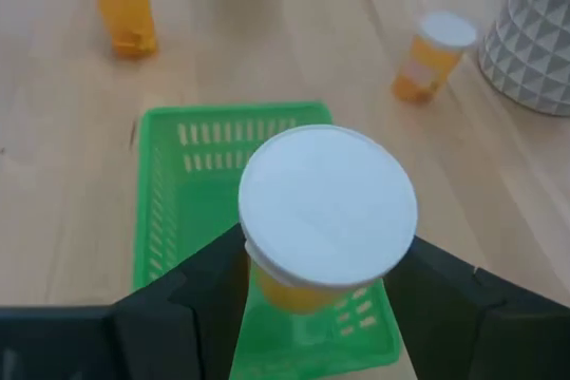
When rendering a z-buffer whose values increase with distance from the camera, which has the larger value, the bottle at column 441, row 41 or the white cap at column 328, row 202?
the bottle
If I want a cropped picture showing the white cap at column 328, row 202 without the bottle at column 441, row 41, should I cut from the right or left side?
right
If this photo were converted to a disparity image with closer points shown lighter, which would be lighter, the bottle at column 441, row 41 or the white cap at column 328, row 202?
the white cap
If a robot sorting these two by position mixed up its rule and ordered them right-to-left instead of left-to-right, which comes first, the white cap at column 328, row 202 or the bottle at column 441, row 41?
the bottle
